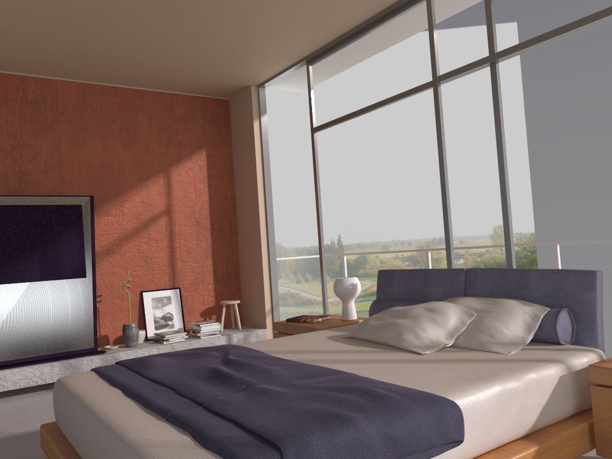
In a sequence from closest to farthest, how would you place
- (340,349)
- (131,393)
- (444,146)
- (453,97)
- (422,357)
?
(131,393), (422,357), (340,349), (444,146), (453,97)

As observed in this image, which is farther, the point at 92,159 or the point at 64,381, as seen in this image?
the point at 92,159

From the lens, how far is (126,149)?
19.7ft

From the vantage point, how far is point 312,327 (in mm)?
4010

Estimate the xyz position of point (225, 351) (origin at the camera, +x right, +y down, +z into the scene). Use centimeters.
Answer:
(-46, 70, 304)

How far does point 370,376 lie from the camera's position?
92.1 inches

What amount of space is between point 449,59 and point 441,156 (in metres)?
20.7

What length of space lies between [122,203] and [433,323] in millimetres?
4143

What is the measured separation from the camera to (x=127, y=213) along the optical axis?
594 cm

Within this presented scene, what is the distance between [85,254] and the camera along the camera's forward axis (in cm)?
526

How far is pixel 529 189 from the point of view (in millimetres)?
22445

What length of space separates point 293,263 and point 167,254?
17.1 m

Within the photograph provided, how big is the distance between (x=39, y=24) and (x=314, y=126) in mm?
2641

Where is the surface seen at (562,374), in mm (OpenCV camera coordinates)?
(1138, 642, 2349)

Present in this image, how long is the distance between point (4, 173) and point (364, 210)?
732 inches

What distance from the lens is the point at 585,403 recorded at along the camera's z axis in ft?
7.99

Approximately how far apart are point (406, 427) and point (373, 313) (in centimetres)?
210

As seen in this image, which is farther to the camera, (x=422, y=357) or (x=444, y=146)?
(x=444, y=146)

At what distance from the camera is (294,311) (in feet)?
75.8

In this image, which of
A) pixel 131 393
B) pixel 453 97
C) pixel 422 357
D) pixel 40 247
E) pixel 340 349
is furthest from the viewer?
pixel 453 97

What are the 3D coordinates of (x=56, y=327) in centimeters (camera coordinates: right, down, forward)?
(-236, 93, 502)

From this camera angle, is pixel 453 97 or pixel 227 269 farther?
pixel 453 97

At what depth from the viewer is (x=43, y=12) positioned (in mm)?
4176
